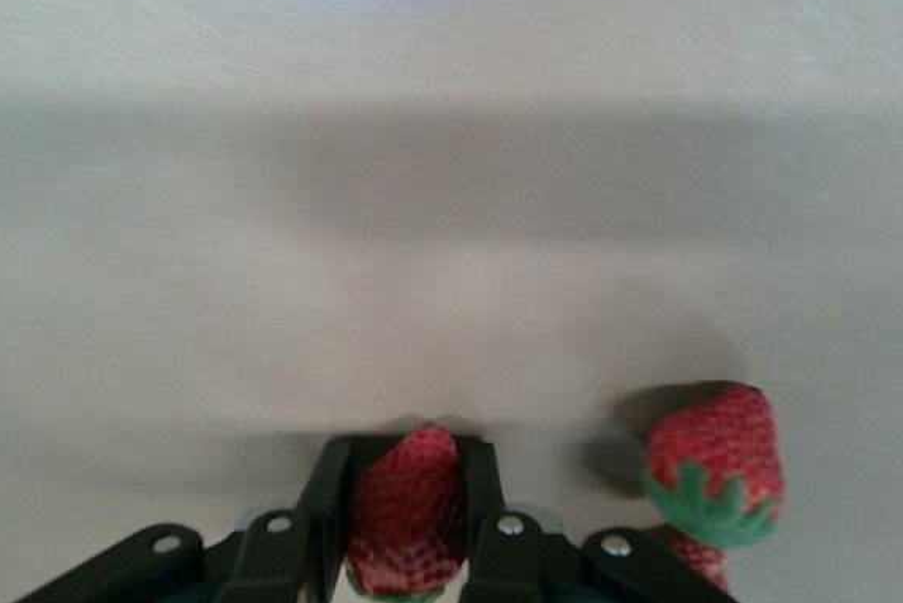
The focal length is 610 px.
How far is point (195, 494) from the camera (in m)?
0.163
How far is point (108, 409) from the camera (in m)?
0.156
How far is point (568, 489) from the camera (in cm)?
16.5
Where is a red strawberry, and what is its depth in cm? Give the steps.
Pixel: (405, 516)
Endpoints: (405, 436), (405, 595)
Size in the image = 595 - 436 = 159 px
Actual size ≈ 3.5 cm
Distance = focal length × actual size / size in the image = 610 × 3.5 / 159 = 13.4 cm
